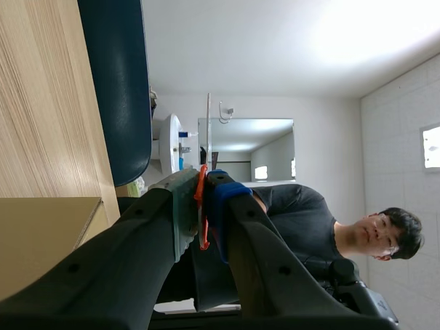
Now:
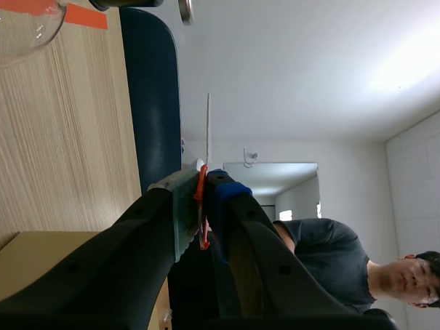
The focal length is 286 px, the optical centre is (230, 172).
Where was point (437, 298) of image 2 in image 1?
[397, 247]
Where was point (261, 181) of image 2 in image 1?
[237, 137]
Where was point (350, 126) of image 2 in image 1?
[328, 81]
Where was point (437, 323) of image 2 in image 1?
[393, 266]
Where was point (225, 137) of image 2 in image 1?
[200, 91]
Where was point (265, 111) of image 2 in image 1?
[241, 64]
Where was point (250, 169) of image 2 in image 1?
[226, 125]
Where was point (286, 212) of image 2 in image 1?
[262, 168]
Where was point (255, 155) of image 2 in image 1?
[231, 110]
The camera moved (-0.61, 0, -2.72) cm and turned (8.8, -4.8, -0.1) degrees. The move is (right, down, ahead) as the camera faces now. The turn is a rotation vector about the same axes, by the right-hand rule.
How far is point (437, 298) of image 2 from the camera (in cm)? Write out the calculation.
In image 1: (397, 247)
Lens distortion: small
With the camera's turn undone = (397, 247) rotated by (-8.8, 4.8, 0.1) degrees = (442, 303)
Shift in x = 442 - 437 = 5 px, too small to triangulate
Depth by eye ≈ 87.8 cm
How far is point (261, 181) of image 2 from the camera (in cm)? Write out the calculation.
In image 1: (237, 137)
Lens distortion: small
With the camera's turn undone = (237, 137) rotated by (-8.8, 4.8, 0.1) degrees = (261, 181)
Shift in x = 261 - 261 = 0 px, too small to triangulate
Depth by eye ≈ 335.8 cm
